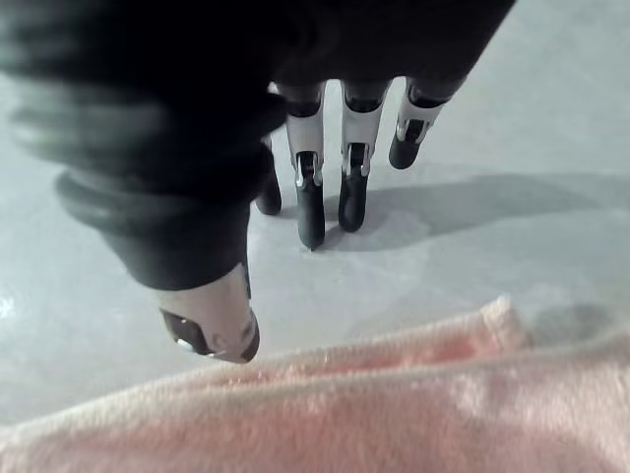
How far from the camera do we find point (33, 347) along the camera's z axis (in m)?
0.120

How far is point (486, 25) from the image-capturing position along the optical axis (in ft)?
0.209

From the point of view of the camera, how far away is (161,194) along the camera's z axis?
46 mm

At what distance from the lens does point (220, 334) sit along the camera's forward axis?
0.230 ft

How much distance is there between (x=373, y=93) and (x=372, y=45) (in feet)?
0.117

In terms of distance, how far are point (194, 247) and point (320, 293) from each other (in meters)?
0.091

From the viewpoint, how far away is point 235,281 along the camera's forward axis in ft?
0.216

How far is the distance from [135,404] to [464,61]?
6.12 inches

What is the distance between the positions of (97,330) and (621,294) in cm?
24.6

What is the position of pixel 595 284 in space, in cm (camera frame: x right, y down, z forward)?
(14.4, 1.9, 14.7)

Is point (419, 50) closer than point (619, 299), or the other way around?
point (419, 50)

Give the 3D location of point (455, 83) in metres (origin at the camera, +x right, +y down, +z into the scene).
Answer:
(0.044, -0.048, 0.089)

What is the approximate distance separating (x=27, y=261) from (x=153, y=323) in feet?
0.209

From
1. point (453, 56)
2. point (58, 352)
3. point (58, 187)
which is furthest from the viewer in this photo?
point (58, 352)

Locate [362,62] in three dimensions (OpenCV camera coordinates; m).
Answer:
(0.012, -0.040, 0.066)

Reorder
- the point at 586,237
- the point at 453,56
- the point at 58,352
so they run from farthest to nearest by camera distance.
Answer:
1. the point at 586,237
2. the point at 58,352
3. the point at 453,56

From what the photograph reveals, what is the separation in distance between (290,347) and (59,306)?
0.099 metres

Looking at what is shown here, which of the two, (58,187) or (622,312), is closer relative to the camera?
(58,187)

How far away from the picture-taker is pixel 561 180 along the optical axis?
0.164m

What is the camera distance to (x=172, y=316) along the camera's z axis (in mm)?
65

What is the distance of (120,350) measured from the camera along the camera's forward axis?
0.122m

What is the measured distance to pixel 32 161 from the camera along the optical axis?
14.3cm

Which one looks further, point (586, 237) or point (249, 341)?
point (586, 237)
